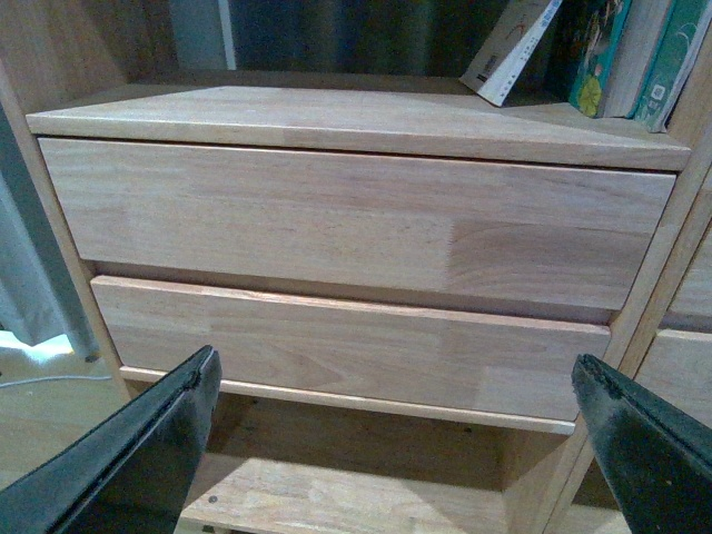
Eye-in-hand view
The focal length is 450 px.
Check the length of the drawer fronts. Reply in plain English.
About 21.9 inches, I think.
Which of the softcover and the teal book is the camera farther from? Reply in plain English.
The farther one is the softcover.
